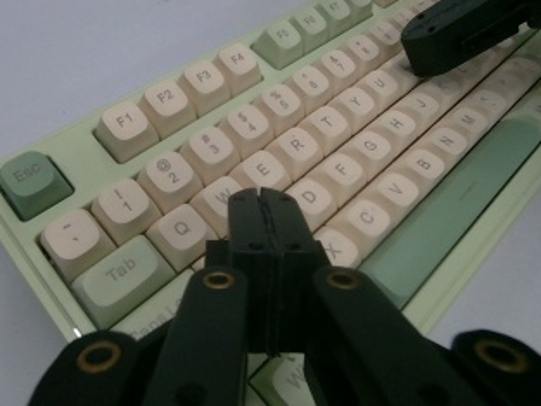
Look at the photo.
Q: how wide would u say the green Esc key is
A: My estimate is 0.019 m.
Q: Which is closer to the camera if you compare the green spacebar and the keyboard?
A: the green spacebar
